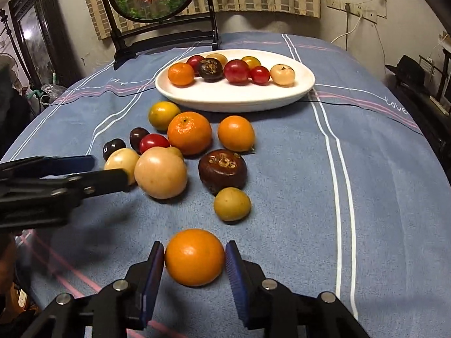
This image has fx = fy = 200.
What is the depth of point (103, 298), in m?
0.064
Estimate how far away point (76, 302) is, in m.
0.063
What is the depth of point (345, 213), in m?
0.133
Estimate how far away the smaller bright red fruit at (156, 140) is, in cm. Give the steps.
Real size ≈ 2.9 cm
Opposite edges: (139, 145), (166, 138)
Size in pixels = √((166 - 139)² + (145 - 138)²) = 28 px
Distance from the camera = focal length × real size / size in pixels = 200 × 2.9 / 28 = 20.7 cm
